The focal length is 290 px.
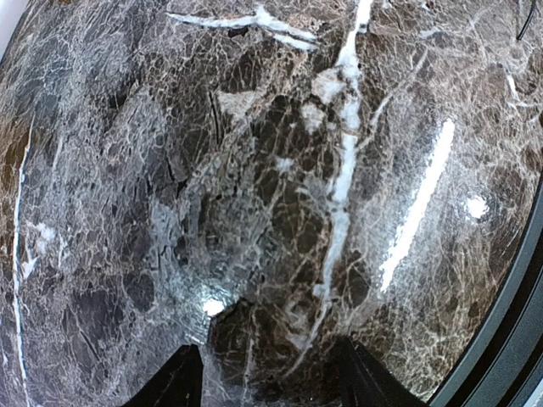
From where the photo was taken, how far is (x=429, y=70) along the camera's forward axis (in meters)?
0.092

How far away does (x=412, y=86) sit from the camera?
9.3 centimetres

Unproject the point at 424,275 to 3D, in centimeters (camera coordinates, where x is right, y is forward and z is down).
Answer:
(5.7, 9.1, 2.5)

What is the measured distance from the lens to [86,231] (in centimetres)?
11.6

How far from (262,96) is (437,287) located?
0.313 feet

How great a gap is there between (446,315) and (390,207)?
4.8 centimetres

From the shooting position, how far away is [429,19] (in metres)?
0.092

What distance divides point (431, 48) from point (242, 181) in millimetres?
93

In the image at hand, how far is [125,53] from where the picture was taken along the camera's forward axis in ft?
0.378

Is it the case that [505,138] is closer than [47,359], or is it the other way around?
[505,138]

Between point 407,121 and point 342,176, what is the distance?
1.28 inches

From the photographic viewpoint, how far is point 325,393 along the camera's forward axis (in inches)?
3.76

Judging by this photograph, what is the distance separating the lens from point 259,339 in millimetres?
101

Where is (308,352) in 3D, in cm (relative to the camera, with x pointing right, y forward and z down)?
(1.6, 9.7, 5.4)

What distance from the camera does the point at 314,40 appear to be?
100 millimetres

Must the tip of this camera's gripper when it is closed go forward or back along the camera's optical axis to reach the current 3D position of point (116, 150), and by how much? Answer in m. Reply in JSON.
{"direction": "forward", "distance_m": 0.021}

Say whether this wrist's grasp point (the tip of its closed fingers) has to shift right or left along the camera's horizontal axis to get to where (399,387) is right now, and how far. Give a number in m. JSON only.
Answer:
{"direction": "right", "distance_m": 0.033}

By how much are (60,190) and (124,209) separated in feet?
0.144

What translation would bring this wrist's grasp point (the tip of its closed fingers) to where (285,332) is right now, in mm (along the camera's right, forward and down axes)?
(5, 7, -7)

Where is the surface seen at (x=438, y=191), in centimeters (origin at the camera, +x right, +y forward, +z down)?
(6.2, 9.1, -0.5)

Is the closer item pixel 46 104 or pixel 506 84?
pixel 506 84

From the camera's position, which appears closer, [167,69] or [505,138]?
[505,138]

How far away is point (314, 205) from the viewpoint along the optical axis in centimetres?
9.9

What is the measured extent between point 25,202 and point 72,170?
4.6 centimetres

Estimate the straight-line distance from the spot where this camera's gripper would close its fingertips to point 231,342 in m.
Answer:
0.018
